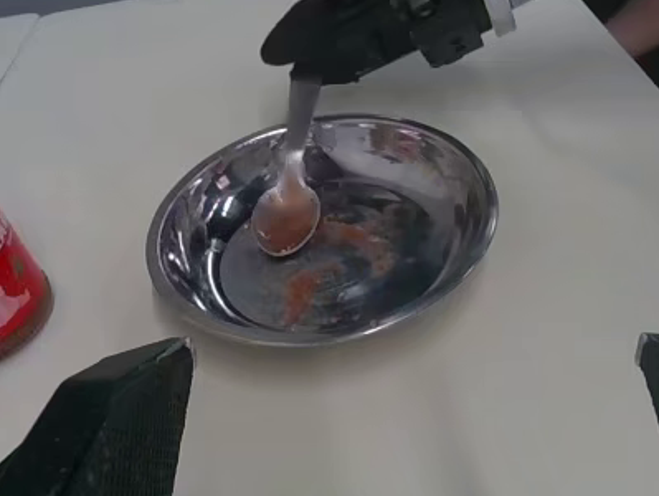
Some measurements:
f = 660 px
Q1. The spoon located at <284, 207> — depth? [millimeters] Don't use digits.
A1. Two hundred ninety-seven millimetres

Q2. Say whether the point at <293, 361> is located less than 100 millimetres from the camera that shot this. (yes/no)
A2. No

Q3. What's the camera's distance to the point at <152, 399>? [millimeters] Don't use digits.
A3. Eighty-three millimetres

